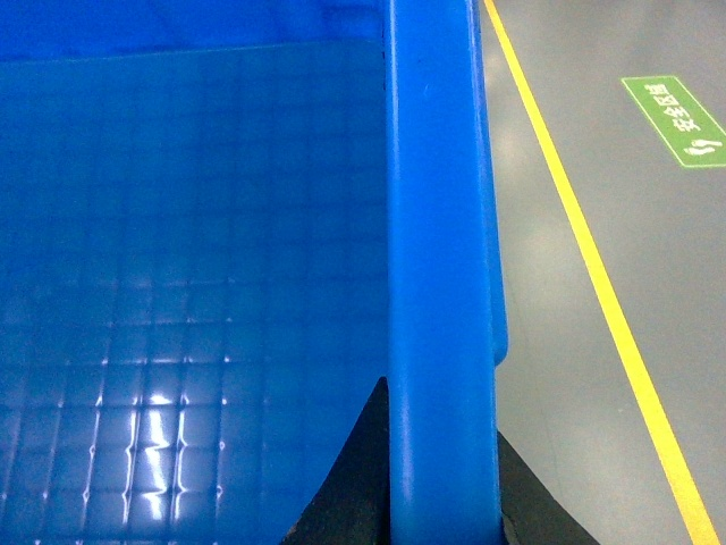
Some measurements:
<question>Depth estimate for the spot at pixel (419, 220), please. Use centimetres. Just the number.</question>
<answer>7.2</answer>
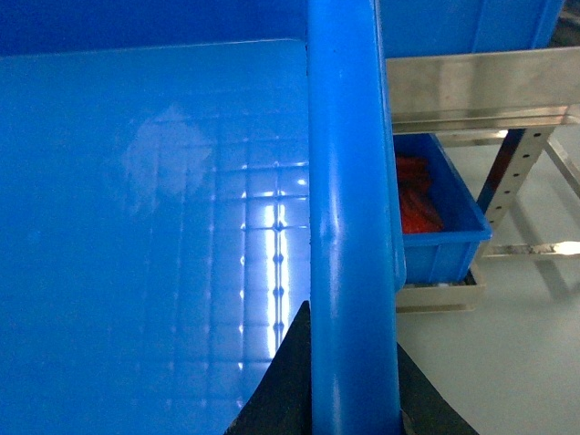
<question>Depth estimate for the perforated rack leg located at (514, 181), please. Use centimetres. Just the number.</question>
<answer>76.3</answer>
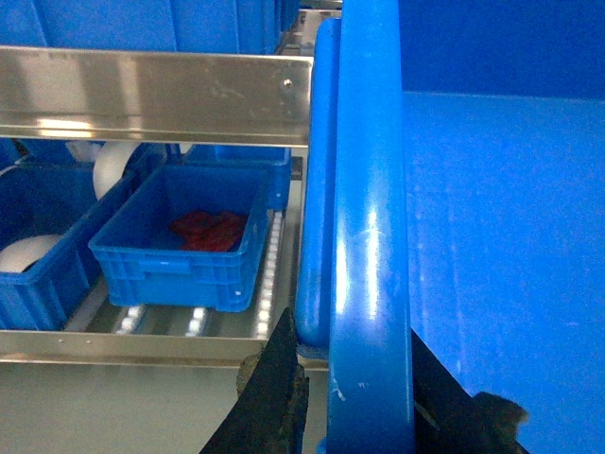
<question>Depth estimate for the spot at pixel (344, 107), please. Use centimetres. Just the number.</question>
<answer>8.9</answer>
